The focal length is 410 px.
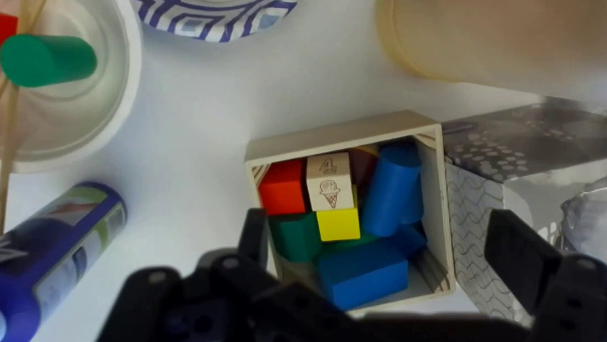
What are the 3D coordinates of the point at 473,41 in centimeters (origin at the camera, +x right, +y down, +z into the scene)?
(8.0, -6.0, 19.3)

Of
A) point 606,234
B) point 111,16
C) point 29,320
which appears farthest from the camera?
point 111,16

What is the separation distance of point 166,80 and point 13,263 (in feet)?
0.529

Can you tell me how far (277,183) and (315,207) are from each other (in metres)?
0.033

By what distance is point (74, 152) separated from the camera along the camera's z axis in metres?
0.255

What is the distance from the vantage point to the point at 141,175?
0.323 meters

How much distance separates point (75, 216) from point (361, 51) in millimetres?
232

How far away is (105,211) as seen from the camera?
292mm

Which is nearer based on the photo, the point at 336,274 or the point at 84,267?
the point at 84,267

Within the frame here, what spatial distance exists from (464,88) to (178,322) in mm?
290

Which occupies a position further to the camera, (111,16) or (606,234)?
(111,16)

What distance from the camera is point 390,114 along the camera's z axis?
31.8cm

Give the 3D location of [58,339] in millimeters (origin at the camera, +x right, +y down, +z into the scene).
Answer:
(-217, 149, 357)

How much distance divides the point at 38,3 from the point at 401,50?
237 millimetres

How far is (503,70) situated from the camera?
18.5 centimetres

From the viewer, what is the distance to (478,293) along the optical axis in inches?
11.47

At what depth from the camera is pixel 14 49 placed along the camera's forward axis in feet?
0.746

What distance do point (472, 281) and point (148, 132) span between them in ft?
0.876

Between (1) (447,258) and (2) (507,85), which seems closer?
(2) (507,85)

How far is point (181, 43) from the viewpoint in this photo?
0.979 feet

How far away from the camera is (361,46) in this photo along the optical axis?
31.0cm

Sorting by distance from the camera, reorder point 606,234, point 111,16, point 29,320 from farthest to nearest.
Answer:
point 111,16, point 606,234, point 29,320

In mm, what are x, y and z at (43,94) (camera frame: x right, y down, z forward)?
(-188, -55, 293)
